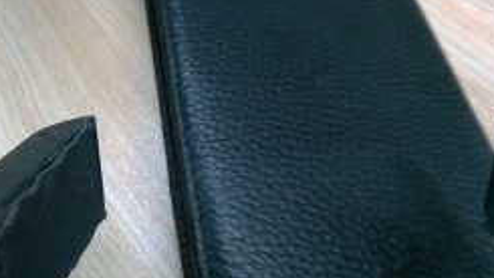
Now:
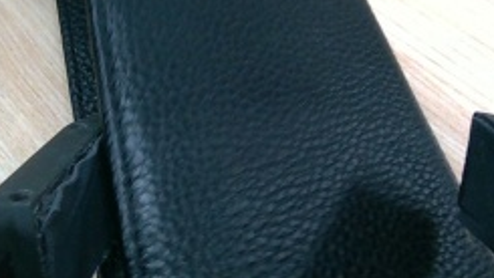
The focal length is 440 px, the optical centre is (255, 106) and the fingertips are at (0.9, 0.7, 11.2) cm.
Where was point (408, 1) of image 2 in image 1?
[477, 30]
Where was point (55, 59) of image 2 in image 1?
[145, 75]
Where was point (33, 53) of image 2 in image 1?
[125, 68]
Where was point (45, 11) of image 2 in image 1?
[136, 31]
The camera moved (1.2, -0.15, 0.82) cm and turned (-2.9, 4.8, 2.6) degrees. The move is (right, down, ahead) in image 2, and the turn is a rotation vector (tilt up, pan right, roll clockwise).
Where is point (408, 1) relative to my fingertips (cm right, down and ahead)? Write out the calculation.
In image 1: (477, 30)
Lens distortion: small
With the camera's turn undone = (477, 30) rotated by (2.9, -4.8, -2.6) degrees = (431, 1)
Parallax in x = 431 - 408 = 23 px
Pixels from centre = 431 - 255 = 176 px
Depth = (focal length * move right - pixels from centre * move ahead) / parallax = (440 * 1.2 - 176 * 0.82) / 23 = (528 - 144.32) / 23 = 383.68 / 23 = 16.7 cm
Right of the camera = (x - centre x) * depth / focal length = (408 - 255) * 16.7 / 440 = 5.8 cm
Down from the camera = (y - centre y) * depth / focal length = (1 - 106) * 16.7 / 440 = -4.0 cm
Offset = (right, down, depth) - fingertips = (5.8, -4.0, 16.7) - (0.9, 0.7, 11.2) = (4.9, -4.7, 5.5) cm
Would the fingertips close on that exact spot? no
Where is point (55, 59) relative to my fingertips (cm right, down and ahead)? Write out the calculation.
In image 1: (145, 75)
Lens distortion: small
With the camera's turn undone = (145, 75) rotated by (2.9, -4.8, -2.6) degrees = (102, 57)
Parallax in x = 102 - 55 = 47 px
Pixels from centre = 102 - 255 = -153 px
Depth = (focal length * move right - pixels from centre * move ahead) / parallax = (440 * 1.2 - (-153) * 0.82) / 47 = (528 - (-125.46)) / 47 = 653.46 / 47 = 13.9 cm
Right of the camera = (x - centre x) * depth / focal length = (55 - 255) * 13.9 / 440 = -6.3 cm
Down from the camera = (y - centre y) * depth / focal length = (59 - 106) * 13.9 / 440 = -1.5 cm
Offset = (right, down, depth) - fingertips = (-6.3, -1.5, 13.9) - (0.9, 0.7, 11.2) = (-7.2, -2.2, 2.7) cm
Would the fingertips close on that exact spot? no
